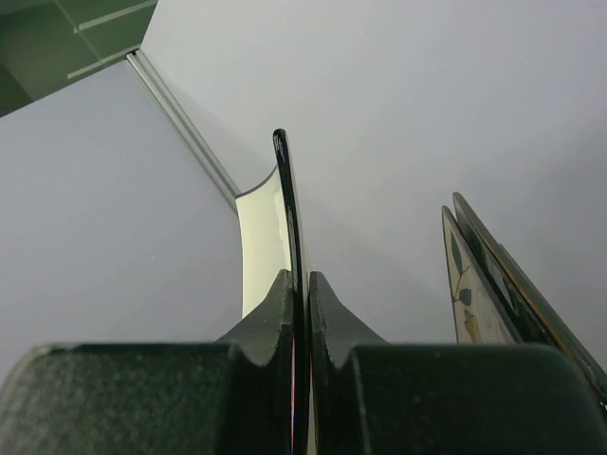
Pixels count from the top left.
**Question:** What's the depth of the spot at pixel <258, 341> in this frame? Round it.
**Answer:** 8 cm

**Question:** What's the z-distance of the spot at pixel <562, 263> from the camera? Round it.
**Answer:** 41 cm

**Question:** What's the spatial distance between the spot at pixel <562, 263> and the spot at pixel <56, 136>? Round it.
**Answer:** 83 cm

